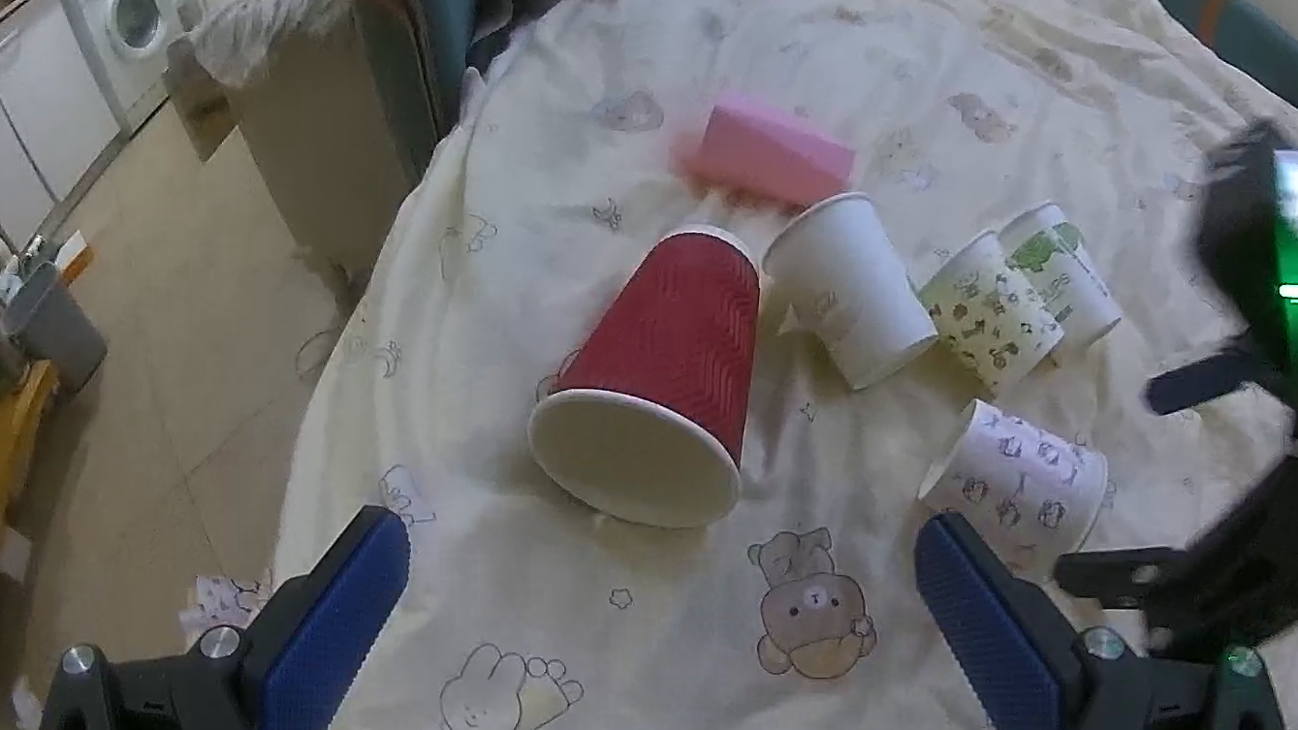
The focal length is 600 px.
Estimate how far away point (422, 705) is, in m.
0.17
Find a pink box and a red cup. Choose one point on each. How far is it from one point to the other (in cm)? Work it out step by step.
Pink box: pixel (755, 148), depth ≈ 36.1 cm
Red cup: pixel (637, 432), depth ≈ 21.0 cm
Gap in the image plane ≈ 16.9 cm
Depth gap = 36.1 - 21.0 = 15.1 cm
Distance = √(gap in the image plane² + depth gap²) = √(16.9² + 15.1²) = 22.7 cm
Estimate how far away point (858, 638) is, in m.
0.22
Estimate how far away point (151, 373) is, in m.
0.93
